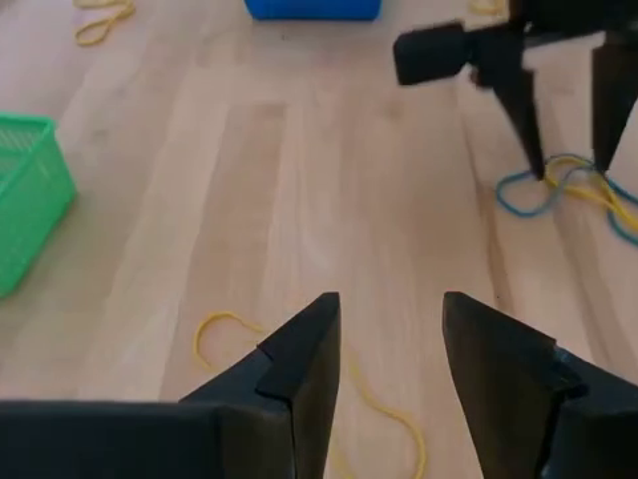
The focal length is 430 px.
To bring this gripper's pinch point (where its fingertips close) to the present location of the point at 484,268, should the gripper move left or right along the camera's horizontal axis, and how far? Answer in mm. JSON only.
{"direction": "right", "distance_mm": 83}

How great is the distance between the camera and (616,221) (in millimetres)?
266

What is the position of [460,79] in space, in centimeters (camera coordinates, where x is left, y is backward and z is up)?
(-12.0, -35.7, 13.6)

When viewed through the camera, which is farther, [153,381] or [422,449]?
[153,381]

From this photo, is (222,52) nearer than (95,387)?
No

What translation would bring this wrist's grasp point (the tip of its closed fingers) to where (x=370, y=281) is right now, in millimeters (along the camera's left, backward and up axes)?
(-13, -152, -5)

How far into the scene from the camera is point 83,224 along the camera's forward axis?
12.08 inches

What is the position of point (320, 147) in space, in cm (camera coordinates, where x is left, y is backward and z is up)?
(-0.2, -32.8, 7.0)

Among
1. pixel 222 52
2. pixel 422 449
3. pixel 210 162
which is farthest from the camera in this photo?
pixel 222 52

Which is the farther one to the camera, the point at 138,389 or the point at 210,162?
the point at 210,162

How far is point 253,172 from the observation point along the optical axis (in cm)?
32.0

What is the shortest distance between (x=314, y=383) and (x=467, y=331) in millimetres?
34

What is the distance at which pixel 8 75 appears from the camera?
16.32 inches

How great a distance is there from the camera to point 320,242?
11.01 inches

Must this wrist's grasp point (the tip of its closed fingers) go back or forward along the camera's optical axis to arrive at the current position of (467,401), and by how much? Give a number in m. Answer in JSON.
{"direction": "back", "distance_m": 0.021}

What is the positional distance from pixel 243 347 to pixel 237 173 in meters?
0.133

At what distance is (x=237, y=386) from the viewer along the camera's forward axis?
62 mm

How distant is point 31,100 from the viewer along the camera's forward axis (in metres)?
0.390

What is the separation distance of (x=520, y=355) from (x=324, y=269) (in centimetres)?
20.2

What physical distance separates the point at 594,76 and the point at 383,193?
0.479ft

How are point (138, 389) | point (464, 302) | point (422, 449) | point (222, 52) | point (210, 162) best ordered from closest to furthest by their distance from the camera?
1. point (464, 302)
2. point (422, 449)
3. point (138, 389)
4. point (210, 162)
5. point (222, 52)

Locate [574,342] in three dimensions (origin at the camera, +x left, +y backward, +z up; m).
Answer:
(-0.142, -0.226, -0.057)

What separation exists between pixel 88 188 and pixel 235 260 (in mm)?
134

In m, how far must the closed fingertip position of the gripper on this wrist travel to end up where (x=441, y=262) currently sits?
0.165

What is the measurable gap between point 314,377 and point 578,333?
21.7 cm

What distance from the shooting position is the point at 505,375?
69mm

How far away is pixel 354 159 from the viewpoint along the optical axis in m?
0.318
